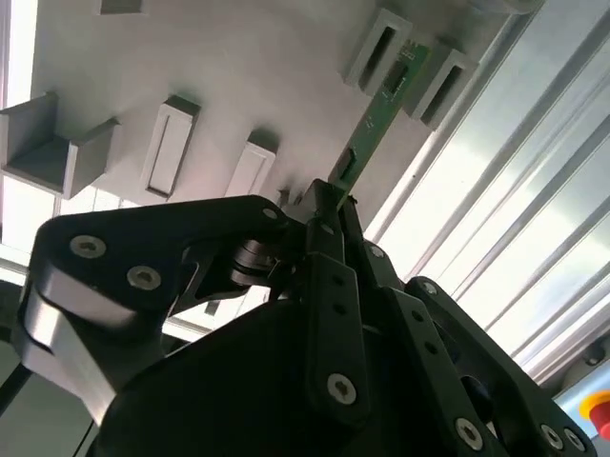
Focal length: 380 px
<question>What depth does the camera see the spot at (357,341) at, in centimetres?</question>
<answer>7.8</answer>
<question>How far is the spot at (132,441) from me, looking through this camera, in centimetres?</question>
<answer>5.1</answer>
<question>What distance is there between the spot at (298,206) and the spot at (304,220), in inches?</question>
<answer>0.6</answer>
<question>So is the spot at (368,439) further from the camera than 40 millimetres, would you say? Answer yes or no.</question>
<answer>Yes.</answer>
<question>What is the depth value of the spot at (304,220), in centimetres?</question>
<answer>13.5</answer>
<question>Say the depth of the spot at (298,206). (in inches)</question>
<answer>5.8</answer>
